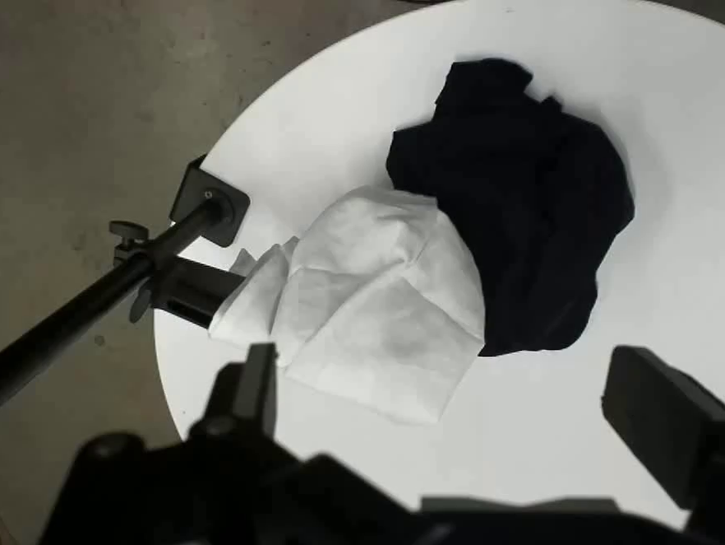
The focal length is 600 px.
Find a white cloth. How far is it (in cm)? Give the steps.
Pixel: (359, 293)
Edge pixels: (267, 251), (482, 336)
Span in pixels = sqrt((482 - 267)**2 + (336 - 251)**2) = 231 px
Physical span ~ 21.0 cm
Distance = focal length * physical span / span in pixels = 600 * 21.0 / 231 = 54.5 cm
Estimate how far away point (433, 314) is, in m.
0.525
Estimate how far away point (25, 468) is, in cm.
226.6
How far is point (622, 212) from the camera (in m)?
0.620
